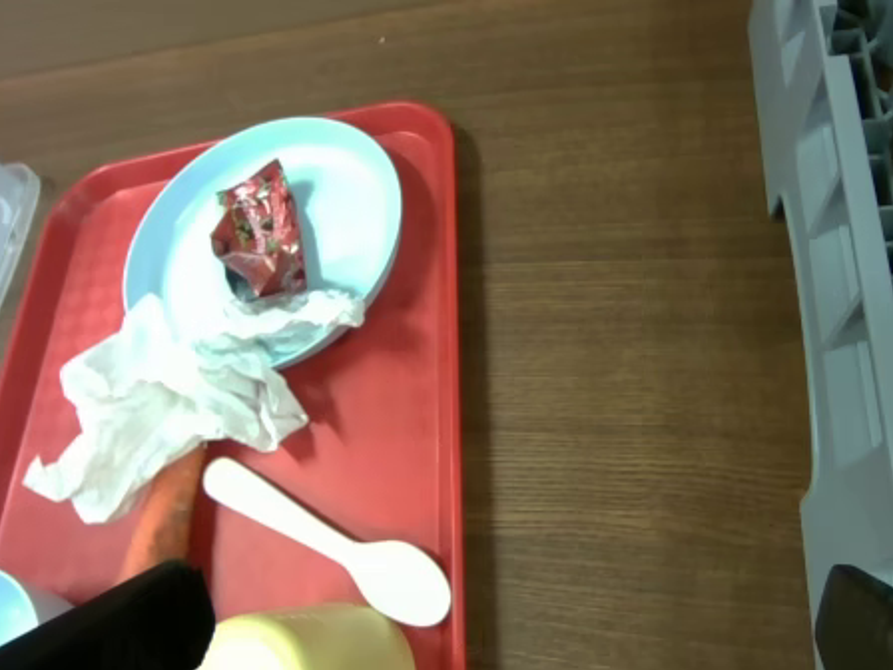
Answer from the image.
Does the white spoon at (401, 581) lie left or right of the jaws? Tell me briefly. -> Left, I think.
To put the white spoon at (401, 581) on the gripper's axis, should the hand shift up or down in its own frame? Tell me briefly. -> Move the gripper down.
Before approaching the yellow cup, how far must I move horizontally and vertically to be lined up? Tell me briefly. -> Shift 7.0 centimetres to the left and 11.7 centimetres down.
